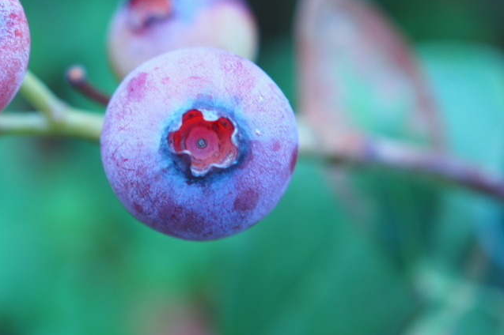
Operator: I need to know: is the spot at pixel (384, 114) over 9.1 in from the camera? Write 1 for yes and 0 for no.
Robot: 0
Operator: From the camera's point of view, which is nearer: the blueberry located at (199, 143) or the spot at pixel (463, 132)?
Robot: The blueberry located at (199, 143) is nearer the lens.
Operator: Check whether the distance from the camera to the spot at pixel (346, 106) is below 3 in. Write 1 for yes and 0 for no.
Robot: 0
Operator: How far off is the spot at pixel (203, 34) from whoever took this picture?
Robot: It's about 3.5 in away.
